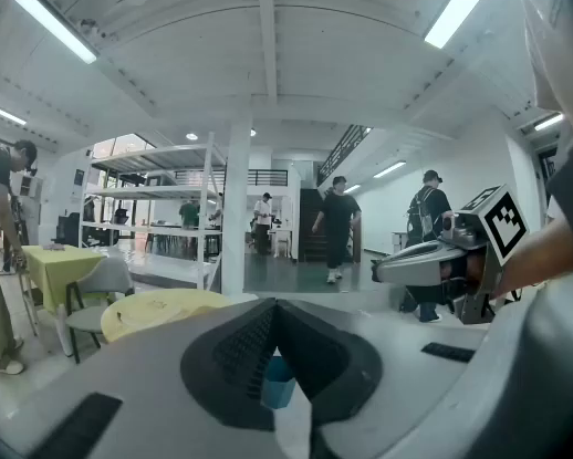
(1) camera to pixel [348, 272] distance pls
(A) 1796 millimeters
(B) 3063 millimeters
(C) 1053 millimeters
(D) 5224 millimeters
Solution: B
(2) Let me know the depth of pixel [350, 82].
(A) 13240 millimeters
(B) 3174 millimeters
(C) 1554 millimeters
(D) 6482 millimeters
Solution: C
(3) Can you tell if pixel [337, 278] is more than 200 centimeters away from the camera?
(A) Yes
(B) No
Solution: A
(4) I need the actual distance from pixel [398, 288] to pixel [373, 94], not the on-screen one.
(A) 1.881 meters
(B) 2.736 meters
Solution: B
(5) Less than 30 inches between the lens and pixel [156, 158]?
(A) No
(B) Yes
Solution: A
